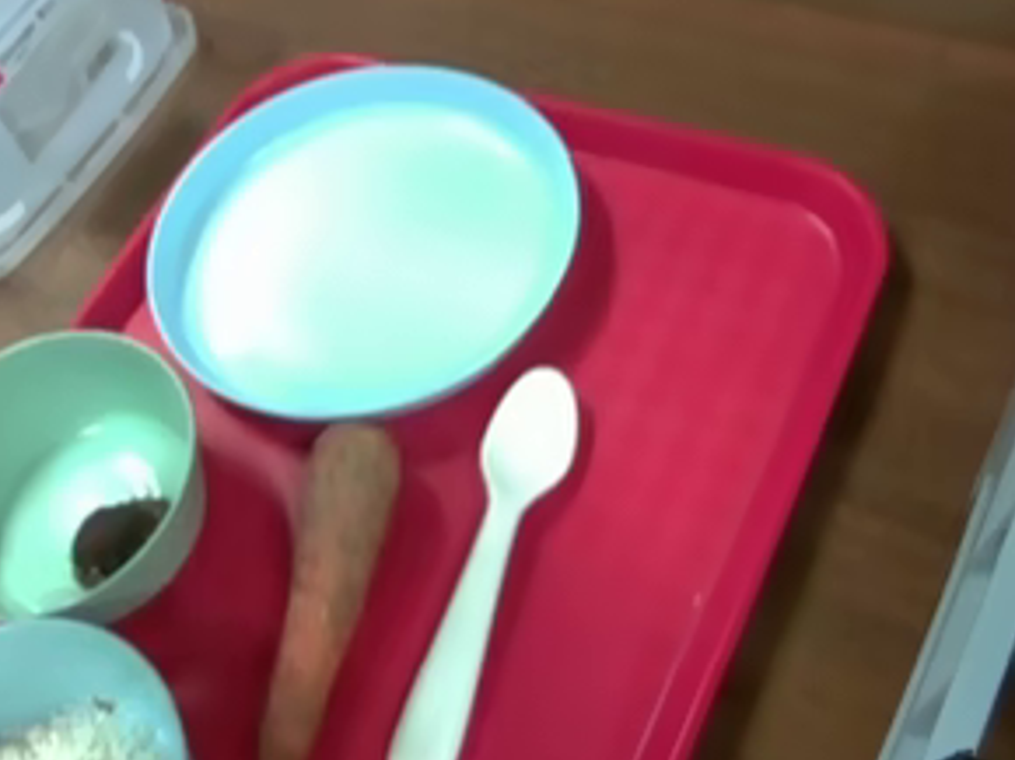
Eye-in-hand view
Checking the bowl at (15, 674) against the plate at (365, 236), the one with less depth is the bowl.
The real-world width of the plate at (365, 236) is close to 18.4 centimeters.
